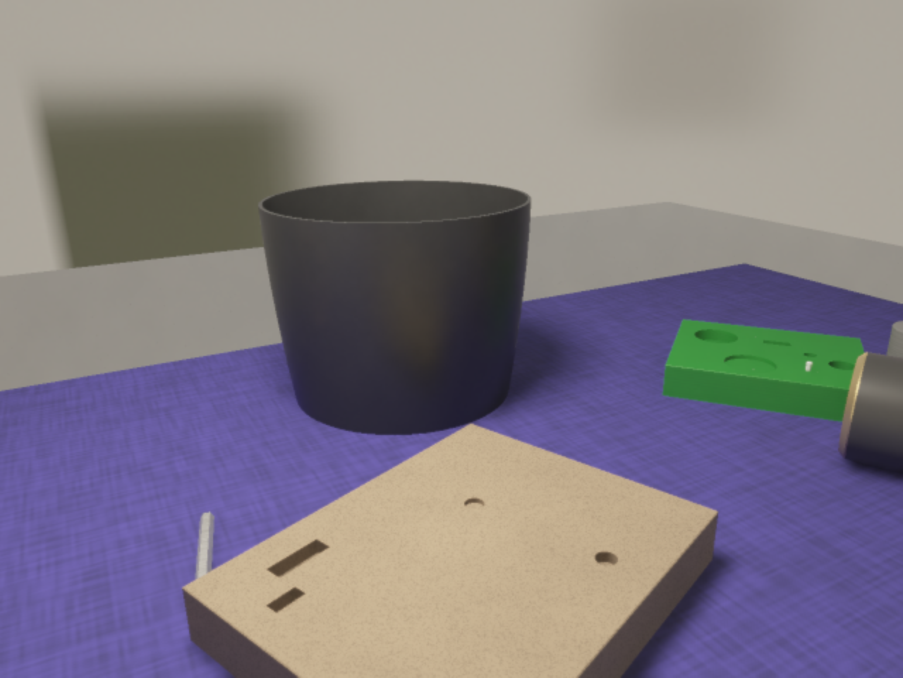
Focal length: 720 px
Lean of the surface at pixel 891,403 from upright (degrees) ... 31°
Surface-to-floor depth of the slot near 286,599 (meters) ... 0.007 metres
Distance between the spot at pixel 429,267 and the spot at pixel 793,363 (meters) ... 0.319 metres
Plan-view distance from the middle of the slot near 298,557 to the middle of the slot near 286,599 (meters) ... 0.030 metres
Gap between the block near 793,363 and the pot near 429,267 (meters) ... 0.122 metres
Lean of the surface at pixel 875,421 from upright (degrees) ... 11°
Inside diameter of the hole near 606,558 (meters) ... 0.011 metres
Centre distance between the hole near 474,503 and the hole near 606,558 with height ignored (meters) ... 0.079 metres
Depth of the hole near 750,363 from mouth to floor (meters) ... 0.004 metres
